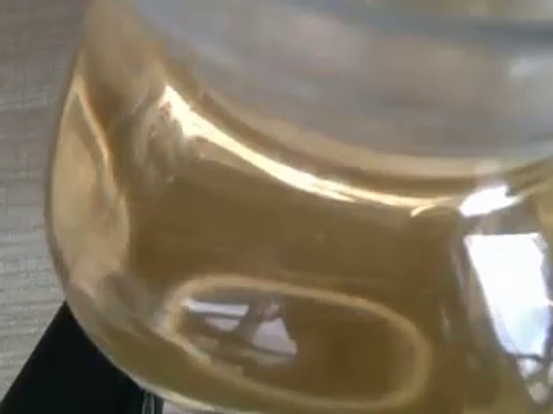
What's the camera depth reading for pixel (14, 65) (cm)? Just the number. 21.0
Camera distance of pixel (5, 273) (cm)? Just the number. 18.3
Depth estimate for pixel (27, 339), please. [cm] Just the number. 17.5
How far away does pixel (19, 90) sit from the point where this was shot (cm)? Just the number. 20.6
